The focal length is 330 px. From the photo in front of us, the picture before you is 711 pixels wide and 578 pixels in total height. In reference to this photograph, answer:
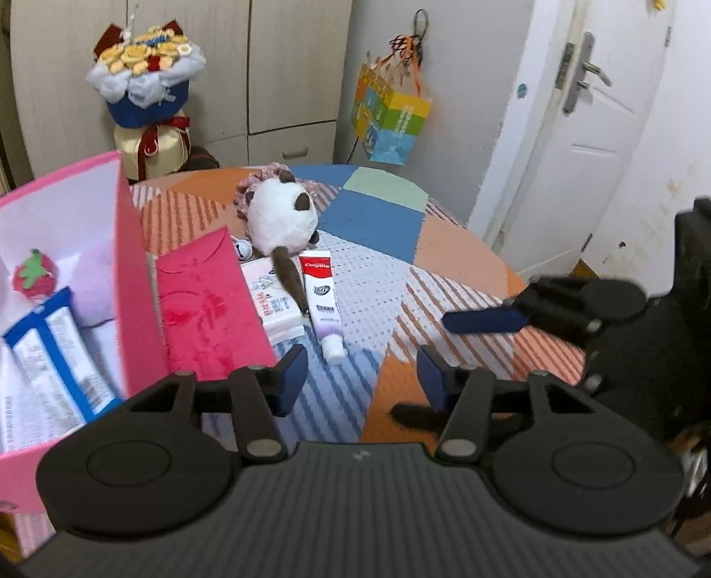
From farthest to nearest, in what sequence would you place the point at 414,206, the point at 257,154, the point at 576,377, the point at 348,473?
1. the point at 257,154
2. the point at 414,206
3. the point at 576,377
4. the point at 348,473

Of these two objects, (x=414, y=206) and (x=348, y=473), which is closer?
(x=348, y=473)

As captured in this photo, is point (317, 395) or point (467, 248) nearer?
point (317, 395)

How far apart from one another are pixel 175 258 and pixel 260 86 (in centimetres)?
79.7

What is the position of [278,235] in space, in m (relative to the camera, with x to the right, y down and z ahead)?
(-0.074, -0.035, 0.299)

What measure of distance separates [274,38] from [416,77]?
1.458 feet

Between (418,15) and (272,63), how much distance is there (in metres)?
0.451

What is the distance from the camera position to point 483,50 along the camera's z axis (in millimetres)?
563

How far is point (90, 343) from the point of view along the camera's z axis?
214 mm

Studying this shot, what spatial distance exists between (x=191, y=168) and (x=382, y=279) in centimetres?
65.0

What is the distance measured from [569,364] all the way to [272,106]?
3.380ft

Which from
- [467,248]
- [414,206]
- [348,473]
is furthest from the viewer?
[414,206]

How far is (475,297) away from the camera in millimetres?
340

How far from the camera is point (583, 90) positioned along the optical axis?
585 millimetres

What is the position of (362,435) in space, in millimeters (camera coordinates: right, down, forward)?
(3, 117, 219)

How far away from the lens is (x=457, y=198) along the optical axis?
77.6cm

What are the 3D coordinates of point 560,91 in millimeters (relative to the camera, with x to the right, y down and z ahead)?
(462, -418, 571)

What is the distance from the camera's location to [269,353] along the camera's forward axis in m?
0.235

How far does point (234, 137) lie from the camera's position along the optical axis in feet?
3.050

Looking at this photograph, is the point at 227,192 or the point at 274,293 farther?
the point at 227,192

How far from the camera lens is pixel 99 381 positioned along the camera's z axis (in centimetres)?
17.5

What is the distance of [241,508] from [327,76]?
1164 mm

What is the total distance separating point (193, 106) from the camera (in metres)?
0.778
